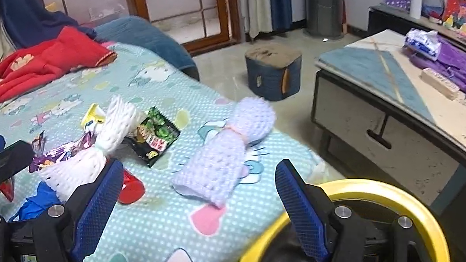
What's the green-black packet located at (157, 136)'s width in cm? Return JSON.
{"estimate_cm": 4.5}
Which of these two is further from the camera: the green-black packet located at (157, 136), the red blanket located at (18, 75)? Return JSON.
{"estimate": "red blanket"}
